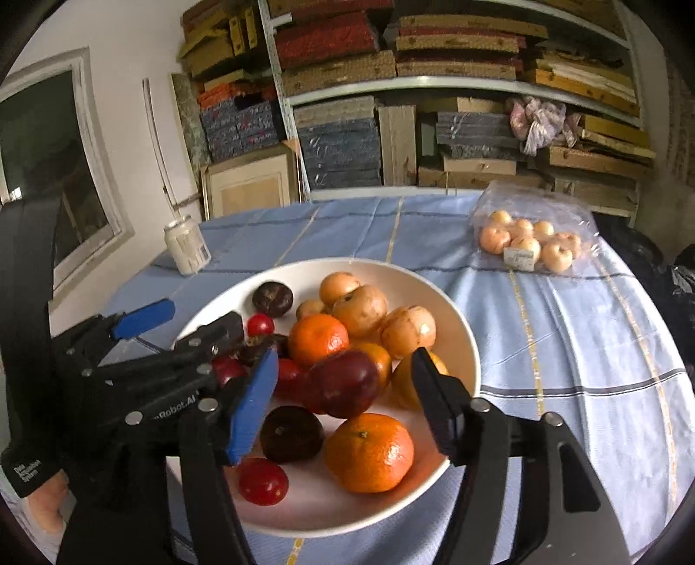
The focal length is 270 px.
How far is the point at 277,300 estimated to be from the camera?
0.263 meters

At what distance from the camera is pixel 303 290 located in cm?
28.6

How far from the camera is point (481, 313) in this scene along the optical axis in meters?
0.237

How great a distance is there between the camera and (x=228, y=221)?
1.939 ft

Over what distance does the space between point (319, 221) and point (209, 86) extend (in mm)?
1520

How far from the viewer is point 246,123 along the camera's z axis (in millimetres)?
1244

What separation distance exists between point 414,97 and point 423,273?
1152 mm

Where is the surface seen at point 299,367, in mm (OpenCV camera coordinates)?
(-32, 59, 187)

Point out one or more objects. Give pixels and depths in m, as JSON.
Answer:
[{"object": "white plate", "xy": [456, 330], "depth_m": 0.188}, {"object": "red plum", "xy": [342, 383], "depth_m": 0.135}]

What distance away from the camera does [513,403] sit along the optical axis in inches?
6.19

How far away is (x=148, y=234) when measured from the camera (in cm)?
115.2

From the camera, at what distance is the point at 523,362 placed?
7.18 inches

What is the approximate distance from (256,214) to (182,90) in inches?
53.97

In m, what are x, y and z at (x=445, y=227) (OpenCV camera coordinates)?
(0.159, -0.091, 0.385)

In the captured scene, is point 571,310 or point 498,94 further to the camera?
point 498,94

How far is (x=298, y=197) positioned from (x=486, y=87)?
1.054 m

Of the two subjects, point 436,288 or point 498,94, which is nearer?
point 436,288

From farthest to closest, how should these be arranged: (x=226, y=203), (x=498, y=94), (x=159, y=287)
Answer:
1. (x=226, y=203)
2. (x=498, y=94)
3. (x=159, y=287)
